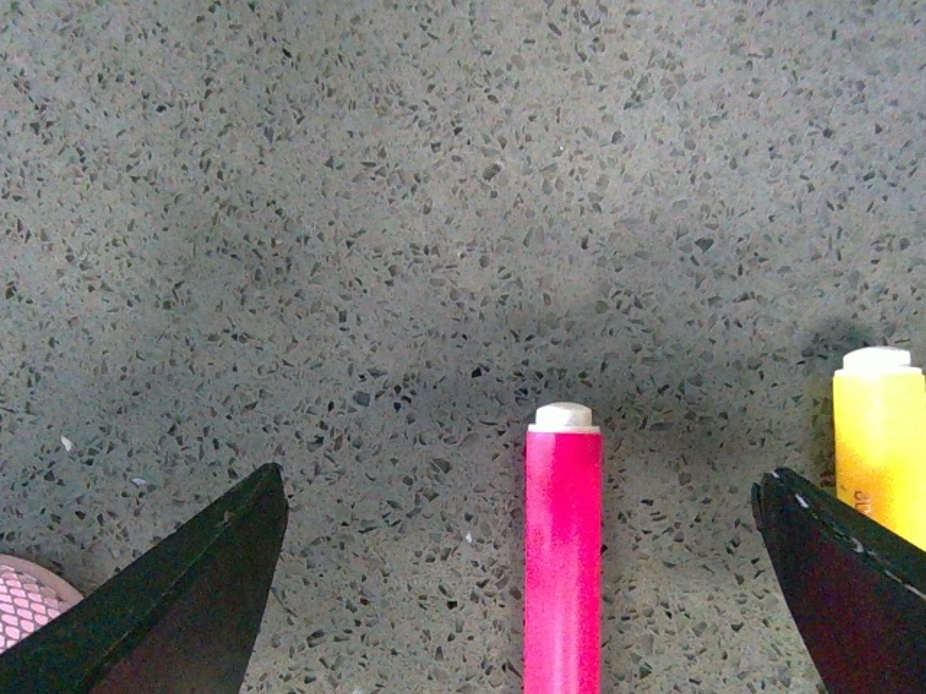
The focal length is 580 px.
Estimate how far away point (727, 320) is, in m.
0.122
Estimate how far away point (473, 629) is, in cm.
12.0
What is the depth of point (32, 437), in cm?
13.4
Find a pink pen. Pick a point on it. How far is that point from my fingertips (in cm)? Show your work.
Where the fingertips would meet: pixel (508, 483), depth: about 10.0 cm
Pink pen: pixel (562, 564), depth: about 11.0 cm
Forward = object depth - fingertip depth = 11.0 - 10.0 = 1.0 cm
Right of the fingertips: about 1.1 cm
Down from the fingertips: about 1.8 cm
Distance = sqrt(forward^2 + right^2 + down^2) = sqrt(1.0^2 + 1.1^2 + 1.8^2) = 2.3 cm
